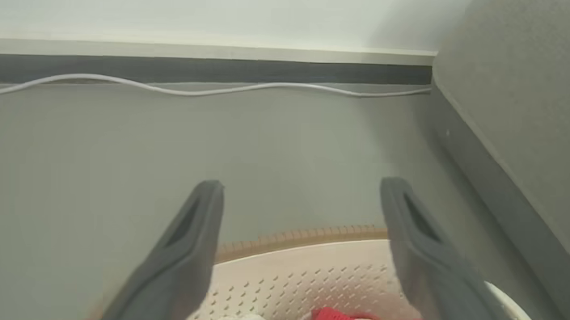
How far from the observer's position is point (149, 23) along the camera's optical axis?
1.776 feet

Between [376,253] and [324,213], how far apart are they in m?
0.176

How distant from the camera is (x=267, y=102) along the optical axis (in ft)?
2.071

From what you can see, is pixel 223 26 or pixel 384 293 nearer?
pixel 384 293

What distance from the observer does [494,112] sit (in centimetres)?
47.7

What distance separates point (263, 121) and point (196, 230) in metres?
0.515

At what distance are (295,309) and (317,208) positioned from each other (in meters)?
0.160

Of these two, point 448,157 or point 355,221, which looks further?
point 448,157

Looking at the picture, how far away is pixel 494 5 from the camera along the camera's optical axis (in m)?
0.474

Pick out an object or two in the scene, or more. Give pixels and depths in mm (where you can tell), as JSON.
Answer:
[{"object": "basket", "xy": [310, 273], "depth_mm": 336}, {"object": "white cable", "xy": [132, 83]}]

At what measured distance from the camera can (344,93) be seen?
69.1 centimetres

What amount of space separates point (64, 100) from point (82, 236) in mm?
215

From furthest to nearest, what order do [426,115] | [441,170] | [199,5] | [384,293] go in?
[426,115]
[441,170]
[199,5]
[384,293]

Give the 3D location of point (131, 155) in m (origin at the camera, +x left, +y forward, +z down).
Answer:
(0.190, 0.504, -0.006)

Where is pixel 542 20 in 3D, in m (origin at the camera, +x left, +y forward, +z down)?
(-0.288, 0.415, -0.157)

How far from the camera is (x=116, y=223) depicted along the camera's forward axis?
438 mm

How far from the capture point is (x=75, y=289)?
383mm

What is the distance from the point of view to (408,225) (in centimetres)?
8.7
